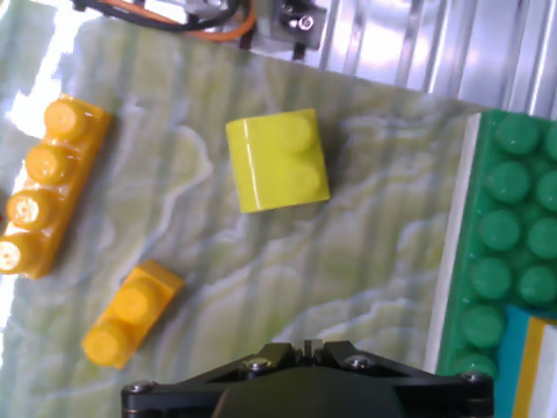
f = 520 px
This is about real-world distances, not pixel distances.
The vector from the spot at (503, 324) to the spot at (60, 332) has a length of 31 cm.
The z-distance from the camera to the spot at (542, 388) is 28 cm.
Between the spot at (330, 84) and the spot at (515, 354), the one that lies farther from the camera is the spot at (330, 84).
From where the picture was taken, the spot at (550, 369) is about 28 cm away.
